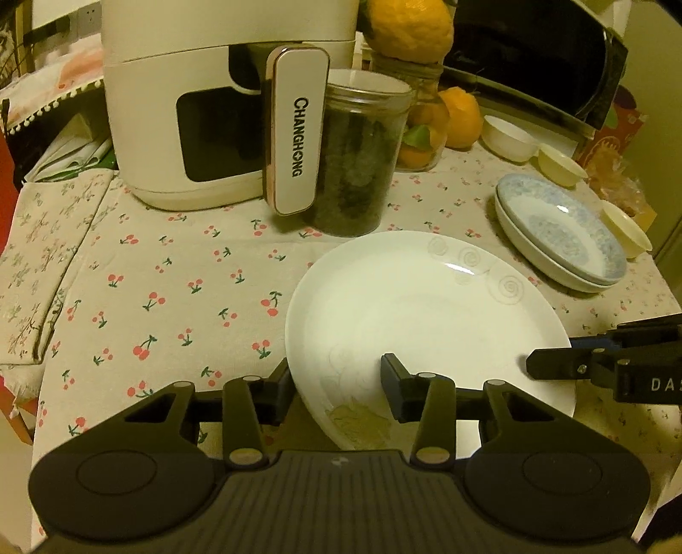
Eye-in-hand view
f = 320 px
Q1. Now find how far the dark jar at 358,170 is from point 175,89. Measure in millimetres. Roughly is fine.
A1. 141 mm

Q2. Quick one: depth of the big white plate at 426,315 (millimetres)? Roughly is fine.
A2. 191 mm

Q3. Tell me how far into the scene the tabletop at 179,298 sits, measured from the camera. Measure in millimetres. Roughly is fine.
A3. 189 mm

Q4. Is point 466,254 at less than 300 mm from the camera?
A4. Yes

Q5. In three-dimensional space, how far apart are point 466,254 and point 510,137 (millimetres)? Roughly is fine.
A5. 347 mm

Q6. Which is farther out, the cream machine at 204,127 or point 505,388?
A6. The cream machine at 204,127

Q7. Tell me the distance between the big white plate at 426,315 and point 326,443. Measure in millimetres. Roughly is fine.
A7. 98 mm

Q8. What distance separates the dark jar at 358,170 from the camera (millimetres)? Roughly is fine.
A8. 208 mm

